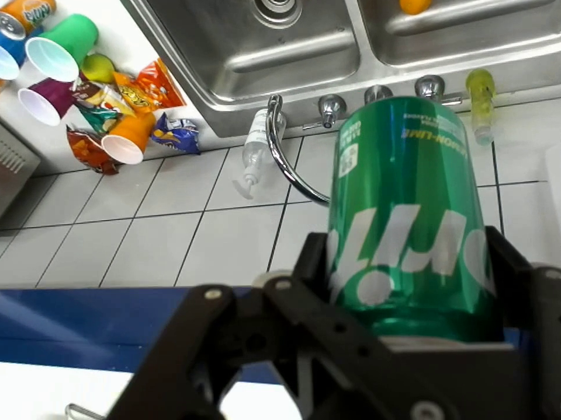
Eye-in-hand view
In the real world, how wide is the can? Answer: 52 mm
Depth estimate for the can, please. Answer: 138 mm
